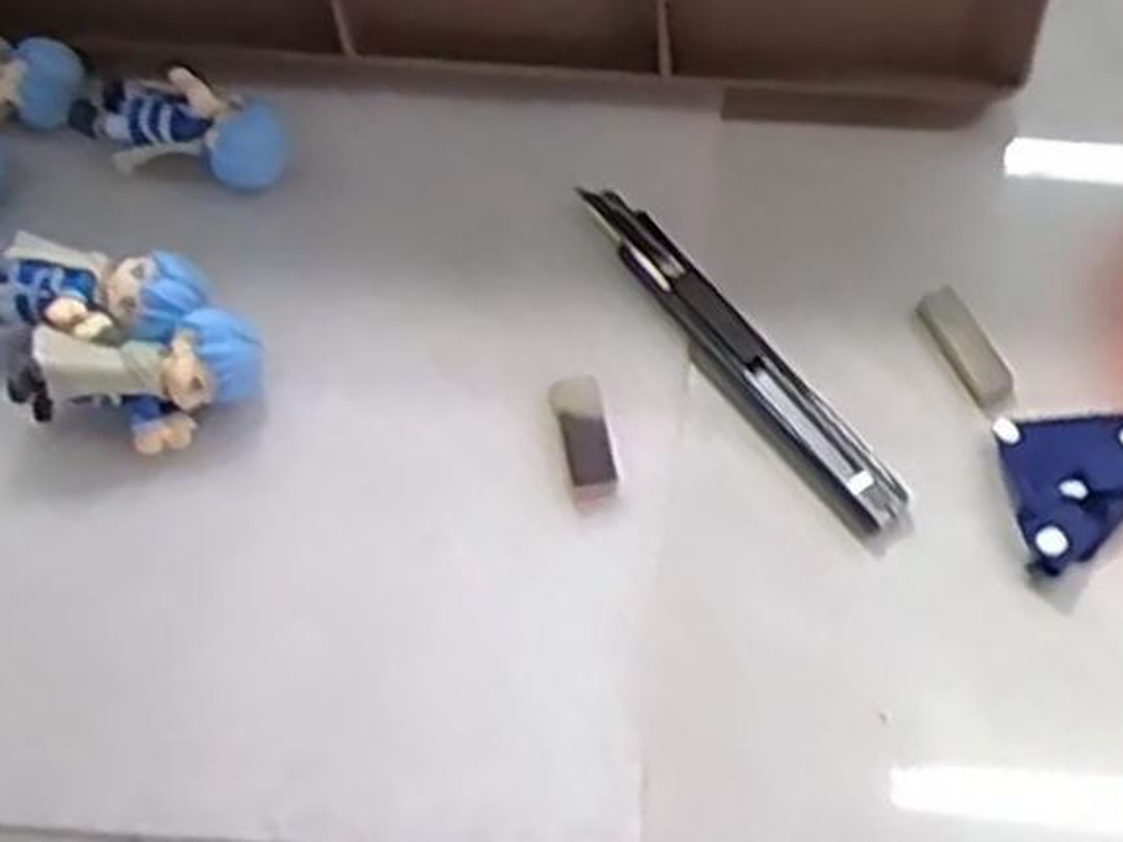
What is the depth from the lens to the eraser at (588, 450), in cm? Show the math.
Opposite edges: (570, 377), (601, 504)
True size across the view ≈ 3.7 cm
Apparent size = √((601 - 570)² + (504 - 377)²) = 131 px
Focal length ≈ 1460 px
Distance = focal length × true size / apparent size = 1460 × 3.7 / 131 = 41.2 cm
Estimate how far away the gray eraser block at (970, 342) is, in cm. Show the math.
Opposite edges: (928, 292), (1005, 404)
True size across the view ≈ 4.1 cm
Apparent size = √((1005 - 928)² + (404 - 292)²) = 136 px
Distance = focal length × true size / apparent size = 1460 × 4.1 / 136 = 44.0 cm
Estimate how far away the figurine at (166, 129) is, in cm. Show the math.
Opposite edges: (69, 112), (290, 148)
True size across the view ≈ 7.0 cm
Apparent size = √((290 - 69)² + (148 - 112)²) = 224 px
Distance = focal length × true size / apparent size = 1460 × 7.0 / 224 = 45.6 cm
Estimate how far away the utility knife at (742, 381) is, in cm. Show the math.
Opposite edges: (577, 191), (895, 526)
True size across the view ≈ 13.8 cm
Apparent size = √((895 - 577)² + (526 - 191)²) = 462 px
Distance = focal length × true size / apparent size = 1460 × 13.8 / 462 = 43.6 cm
